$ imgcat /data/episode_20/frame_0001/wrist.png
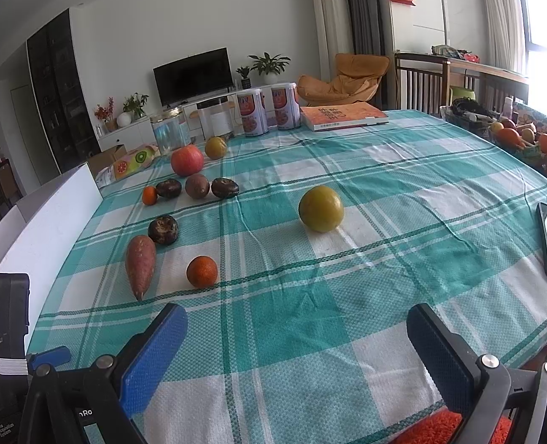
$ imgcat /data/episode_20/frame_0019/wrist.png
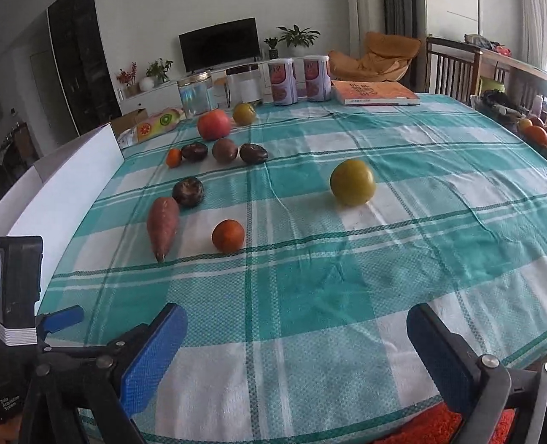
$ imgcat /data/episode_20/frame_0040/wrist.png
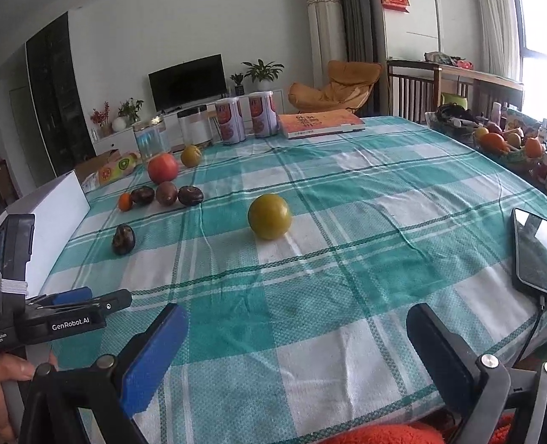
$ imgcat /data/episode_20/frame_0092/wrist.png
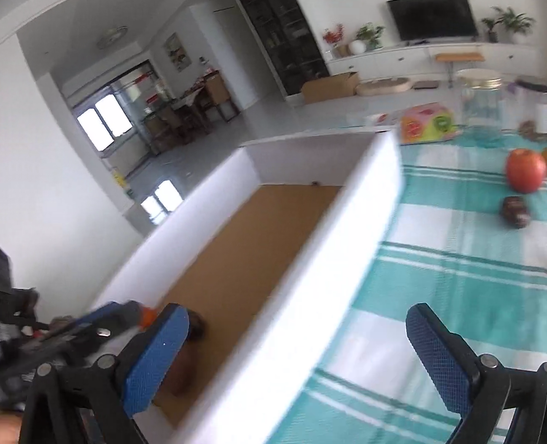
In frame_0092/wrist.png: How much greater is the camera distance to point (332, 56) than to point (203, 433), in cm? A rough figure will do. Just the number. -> 242
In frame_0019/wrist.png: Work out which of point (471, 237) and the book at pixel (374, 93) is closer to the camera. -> point (471, 237)
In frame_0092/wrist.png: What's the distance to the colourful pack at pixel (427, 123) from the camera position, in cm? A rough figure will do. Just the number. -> 40
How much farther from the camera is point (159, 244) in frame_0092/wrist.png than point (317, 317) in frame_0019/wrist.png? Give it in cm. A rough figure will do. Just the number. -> 20
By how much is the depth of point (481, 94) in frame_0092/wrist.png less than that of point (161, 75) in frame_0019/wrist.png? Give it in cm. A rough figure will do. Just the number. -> 215
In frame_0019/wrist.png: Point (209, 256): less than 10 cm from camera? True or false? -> false
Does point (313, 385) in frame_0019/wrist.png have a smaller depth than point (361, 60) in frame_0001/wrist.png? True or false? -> true
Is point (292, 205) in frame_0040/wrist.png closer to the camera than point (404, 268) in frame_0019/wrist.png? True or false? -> false
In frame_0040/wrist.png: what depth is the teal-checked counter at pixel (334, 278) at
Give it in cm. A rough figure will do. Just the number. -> 23
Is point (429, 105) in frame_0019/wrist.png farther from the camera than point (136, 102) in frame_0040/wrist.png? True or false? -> false
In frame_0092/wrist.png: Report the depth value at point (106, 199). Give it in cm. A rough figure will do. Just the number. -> 167
